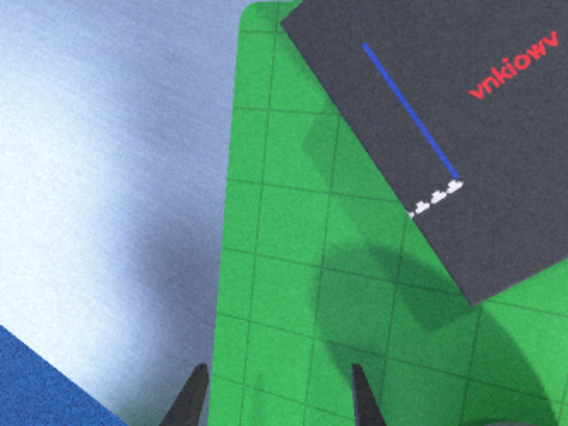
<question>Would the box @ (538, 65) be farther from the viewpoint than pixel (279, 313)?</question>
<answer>no</answer>
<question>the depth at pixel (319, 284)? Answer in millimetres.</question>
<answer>195</answer>
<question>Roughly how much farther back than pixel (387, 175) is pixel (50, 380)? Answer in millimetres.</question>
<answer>1391</answer>
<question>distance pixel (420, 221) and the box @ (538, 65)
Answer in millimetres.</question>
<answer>47</answer>
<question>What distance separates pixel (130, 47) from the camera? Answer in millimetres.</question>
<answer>230</answer>
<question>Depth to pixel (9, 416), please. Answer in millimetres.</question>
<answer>1616</answer>
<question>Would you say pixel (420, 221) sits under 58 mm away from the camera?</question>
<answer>no</answer>
